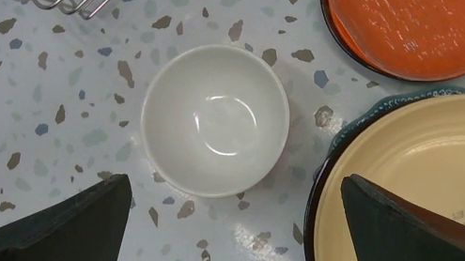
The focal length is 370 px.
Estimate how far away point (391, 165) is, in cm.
25.7
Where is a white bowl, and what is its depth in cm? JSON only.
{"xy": [214, 123], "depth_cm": 33.5}
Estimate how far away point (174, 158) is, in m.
0.303
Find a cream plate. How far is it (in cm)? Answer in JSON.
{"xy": [452, 154], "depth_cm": 25.0}
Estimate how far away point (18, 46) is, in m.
0.390
